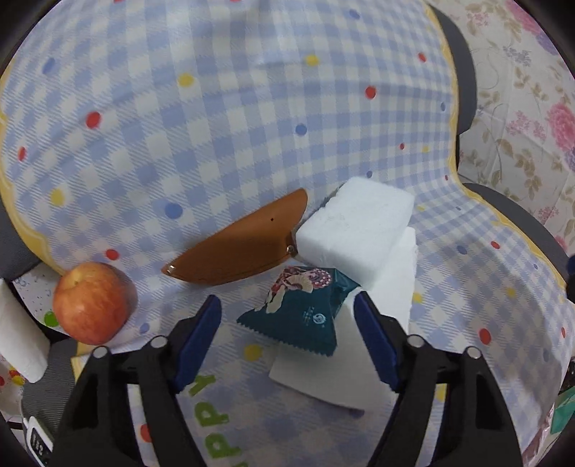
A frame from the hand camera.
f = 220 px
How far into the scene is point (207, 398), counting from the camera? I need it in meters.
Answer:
roughly 0.109 meters
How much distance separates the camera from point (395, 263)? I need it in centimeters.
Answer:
roughly 17.4 centimeters
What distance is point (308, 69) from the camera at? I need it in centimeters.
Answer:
roughly 14.7 centimeters
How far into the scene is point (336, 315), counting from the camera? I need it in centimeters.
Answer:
roughly 15.0 centimeters
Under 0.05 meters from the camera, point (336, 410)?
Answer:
nope
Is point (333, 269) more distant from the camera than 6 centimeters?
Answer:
yep
